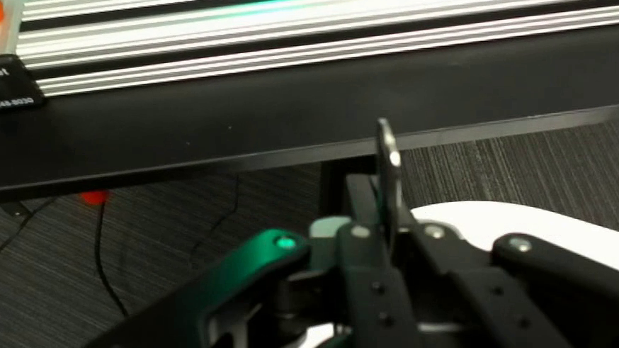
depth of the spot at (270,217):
119.0 cm.
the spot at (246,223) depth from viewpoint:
118.2 cm.
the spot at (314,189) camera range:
122.2 cm.
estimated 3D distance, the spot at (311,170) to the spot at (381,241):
111.8 cm.
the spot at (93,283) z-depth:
113.3 cm.
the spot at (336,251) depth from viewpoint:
12.6 cm.
